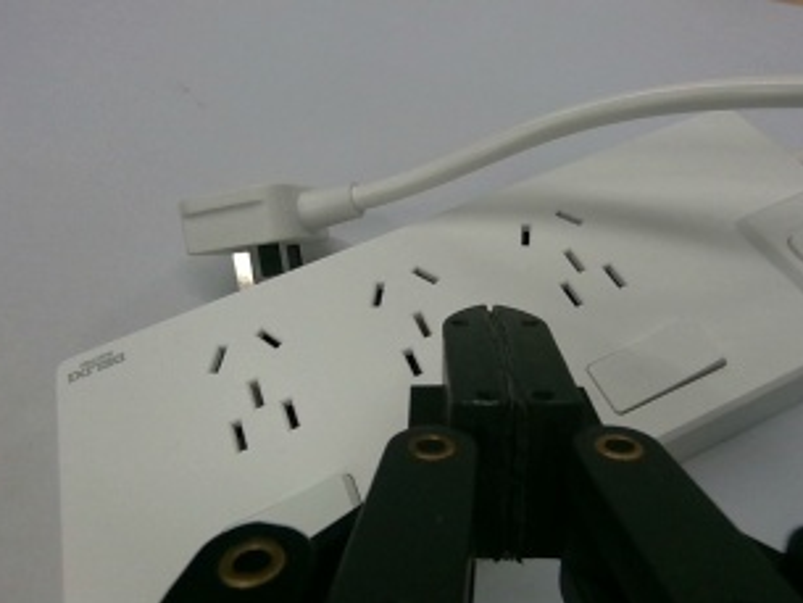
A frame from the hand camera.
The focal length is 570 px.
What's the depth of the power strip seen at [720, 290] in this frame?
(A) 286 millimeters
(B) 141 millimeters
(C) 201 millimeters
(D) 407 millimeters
(B)
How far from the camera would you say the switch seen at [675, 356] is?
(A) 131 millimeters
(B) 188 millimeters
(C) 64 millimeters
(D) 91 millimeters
(A)
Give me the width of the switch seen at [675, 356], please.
13 millimeters
